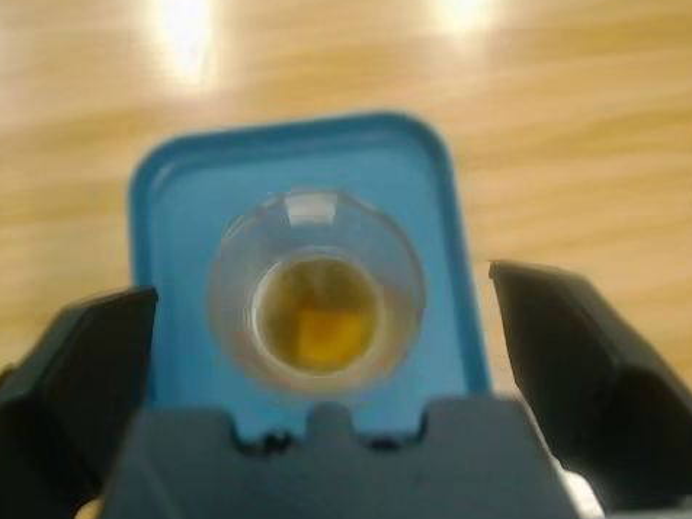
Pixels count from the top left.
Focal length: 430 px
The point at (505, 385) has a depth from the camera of 0.216 m.
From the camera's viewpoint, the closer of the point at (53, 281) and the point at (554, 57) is the point at (53, 281).
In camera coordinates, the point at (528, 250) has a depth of 0.235 m.
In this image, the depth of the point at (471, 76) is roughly 0.261 m.
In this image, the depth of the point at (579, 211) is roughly 0.241 m.
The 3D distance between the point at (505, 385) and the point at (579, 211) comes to 0.102 m.
